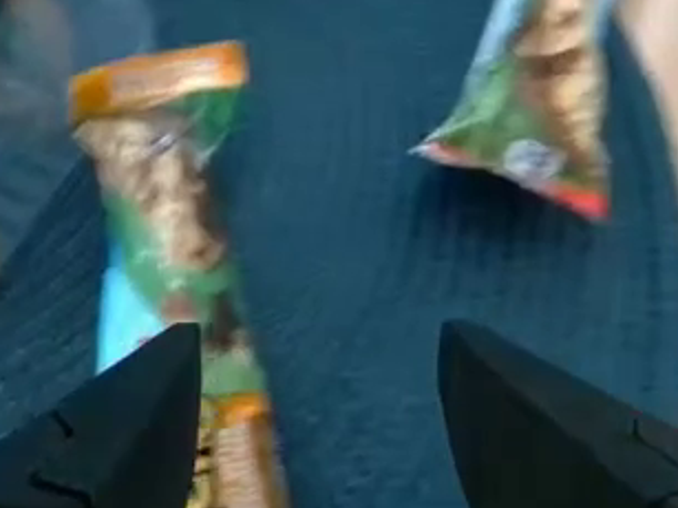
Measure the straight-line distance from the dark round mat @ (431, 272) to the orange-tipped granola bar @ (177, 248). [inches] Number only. 2.3
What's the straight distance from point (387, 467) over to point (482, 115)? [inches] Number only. 3.1
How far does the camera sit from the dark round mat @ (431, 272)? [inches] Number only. 6.4
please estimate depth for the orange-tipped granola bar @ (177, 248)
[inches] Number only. 5.3
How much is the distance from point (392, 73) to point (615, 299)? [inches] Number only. 3.1
